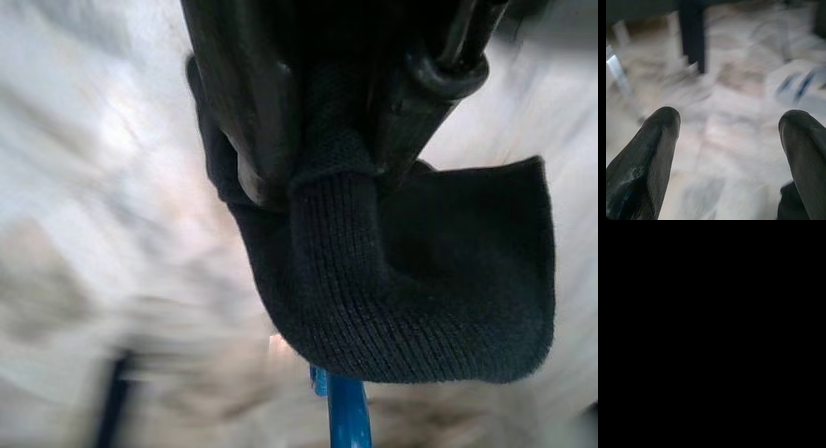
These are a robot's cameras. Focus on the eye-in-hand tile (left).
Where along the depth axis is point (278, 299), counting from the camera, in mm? Approx. 70 mm
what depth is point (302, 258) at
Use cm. Approx. 6.5 cm
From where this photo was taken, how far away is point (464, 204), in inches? Approx. 3.9 in
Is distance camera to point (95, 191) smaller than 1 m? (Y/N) Y
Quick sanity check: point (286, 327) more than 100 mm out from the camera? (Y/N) N
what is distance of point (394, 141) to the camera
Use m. Approx. 0.063 m
